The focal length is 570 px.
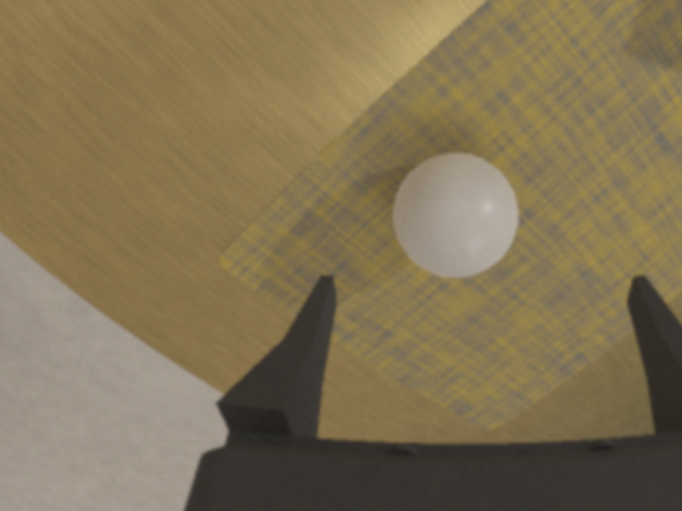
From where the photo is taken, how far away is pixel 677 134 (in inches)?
12.15

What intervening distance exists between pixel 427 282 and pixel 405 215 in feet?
0.317

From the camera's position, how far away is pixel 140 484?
6.907 ft

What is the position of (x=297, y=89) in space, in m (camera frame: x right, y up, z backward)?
(-0.024, 0.086, -0.289)

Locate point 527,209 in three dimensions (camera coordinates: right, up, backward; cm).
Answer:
(11.5, 2.8, -33.7)

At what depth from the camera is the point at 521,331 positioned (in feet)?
1.309

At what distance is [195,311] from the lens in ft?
1.232

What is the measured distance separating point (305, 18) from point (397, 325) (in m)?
0.213

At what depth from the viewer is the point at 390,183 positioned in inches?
12.72

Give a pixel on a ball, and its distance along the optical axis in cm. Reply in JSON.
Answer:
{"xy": [454, 215], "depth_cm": 26.5}

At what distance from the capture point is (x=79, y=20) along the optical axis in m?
0.262

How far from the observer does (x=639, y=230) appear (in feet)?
1.154

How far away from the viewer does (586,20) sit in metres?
0.267
